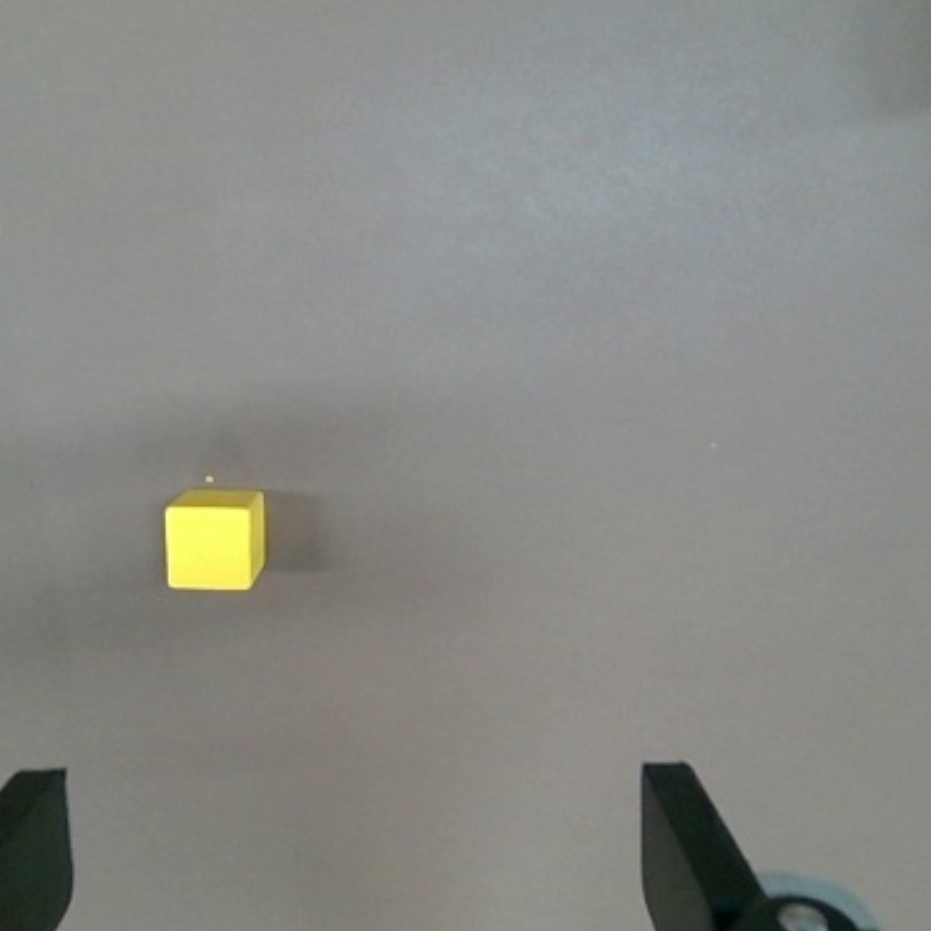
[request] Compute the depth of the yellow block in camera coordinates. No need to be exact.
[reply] ~553 mm
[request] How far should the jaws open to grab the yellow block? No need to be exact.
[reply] ~56 mm
